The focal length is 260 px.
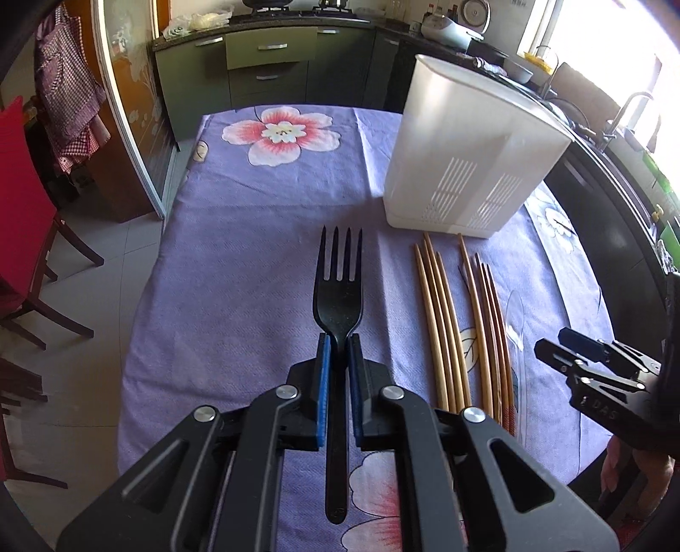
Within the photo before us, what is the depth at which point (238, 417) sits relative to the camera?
0.070 meters

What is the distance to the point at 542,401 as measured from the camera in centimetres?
17.4

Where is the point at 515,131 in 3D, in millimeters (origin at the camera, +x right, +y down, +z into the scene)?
(128, -106, 134)

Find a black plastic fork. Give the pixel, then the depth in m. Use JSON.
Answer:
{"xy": [337, 297], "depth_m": 0.131}

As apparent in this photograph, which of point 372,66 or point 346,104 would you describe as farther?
point 346,104

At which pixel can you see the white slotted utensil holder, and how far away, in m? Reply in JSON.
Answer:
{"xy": [472, 156], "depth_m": 0.163}

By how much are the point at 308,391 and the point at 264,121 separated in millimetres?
382

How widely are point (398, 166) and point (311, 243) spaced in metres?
0.101

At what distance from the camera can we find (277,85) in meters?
1.201

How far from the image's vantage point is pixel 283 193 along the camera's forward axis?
0.255m

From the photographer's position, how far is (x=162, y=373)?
157mm

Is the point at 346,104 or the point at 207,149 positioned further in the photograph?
the point at 346,104

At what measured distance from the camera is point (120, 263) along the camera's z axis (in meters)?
0.932

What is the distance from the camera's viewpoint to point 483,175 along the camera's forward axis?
0.177 m

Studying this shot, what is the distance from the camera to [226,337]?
0.591ft

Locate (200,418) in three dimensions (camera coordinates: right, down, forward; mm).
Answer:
(-40, 41, 60)

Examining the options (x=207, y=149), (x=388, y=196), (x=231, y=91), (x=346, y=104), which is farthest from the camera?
(x=346, y=104)

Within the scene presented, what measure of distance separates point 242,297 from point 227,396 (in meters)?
0.078

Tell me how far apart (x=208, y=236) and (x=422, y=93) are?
214mm
